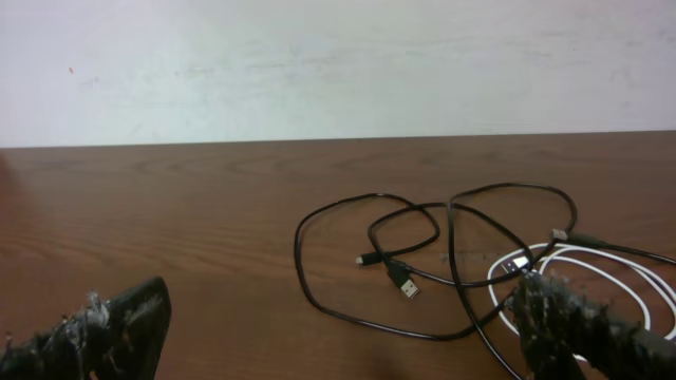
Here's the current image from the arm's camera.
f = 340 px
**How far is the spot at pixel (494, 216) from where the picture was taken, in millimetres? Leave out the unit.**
388

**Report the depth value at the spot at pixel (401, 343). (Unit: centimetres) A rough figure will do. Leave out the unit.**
27

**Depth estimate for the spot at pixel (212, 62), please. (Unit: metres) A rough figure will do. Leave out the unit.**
0.62

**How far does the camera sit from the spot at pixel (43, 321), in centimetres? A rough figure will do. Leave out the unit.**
34

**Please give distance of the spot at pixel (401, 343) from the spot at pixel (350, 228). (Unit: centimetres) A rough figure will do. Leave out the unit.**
16

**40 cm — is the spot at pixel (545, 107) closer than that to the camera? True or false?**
False

